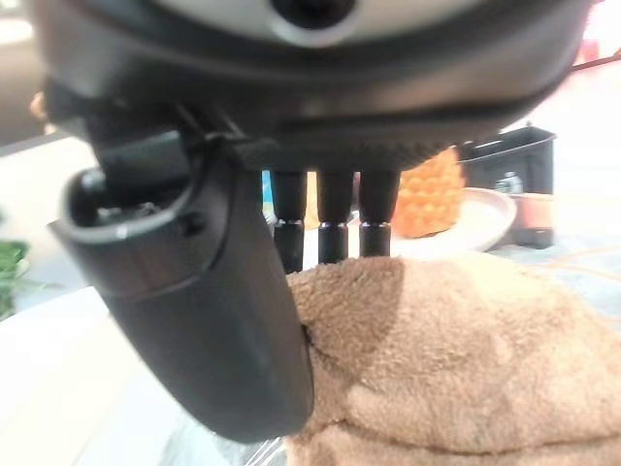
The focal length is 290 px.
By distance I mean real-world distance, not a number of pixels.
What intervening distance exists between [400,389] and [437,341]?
0.052 feet

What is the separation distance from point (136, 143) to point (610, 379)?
0.392 ft

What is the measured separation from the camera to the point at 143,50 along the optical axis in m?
0.04

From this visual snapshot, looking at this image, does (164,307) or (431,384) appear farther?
(431,384)

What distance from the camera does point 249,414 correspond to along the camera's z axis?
0.213 feet

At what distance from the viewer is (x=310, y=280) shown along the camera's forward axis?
8.7 cm

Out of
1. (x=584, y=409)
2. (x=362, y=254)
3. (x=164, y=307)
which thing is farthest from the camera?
(x=362, y=254)

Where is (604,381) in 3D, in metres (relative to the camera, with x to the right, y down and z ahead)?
(0.076, 0.036, 0.073)

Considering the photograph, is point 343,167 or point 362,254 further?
point 362,254

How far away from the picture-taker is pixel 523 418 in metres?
0.07

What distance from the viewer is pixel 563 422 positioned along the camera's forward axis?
0.232 ft

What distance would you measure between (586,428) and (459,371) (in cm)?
3.2

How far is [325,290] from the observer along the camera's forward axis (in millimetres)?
85

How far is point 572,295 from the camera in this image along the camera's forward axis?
0.09 metres

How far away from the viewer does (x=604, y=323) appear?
0.277 ft

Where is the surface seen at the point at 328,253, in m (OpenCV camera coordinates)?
(0.010, 0.006, 0.141)

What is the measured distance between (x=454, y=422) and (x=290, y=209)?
99 mm

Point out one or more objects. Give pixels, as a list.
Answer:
- dark box (509, 164)
- pale dish (486, 216)
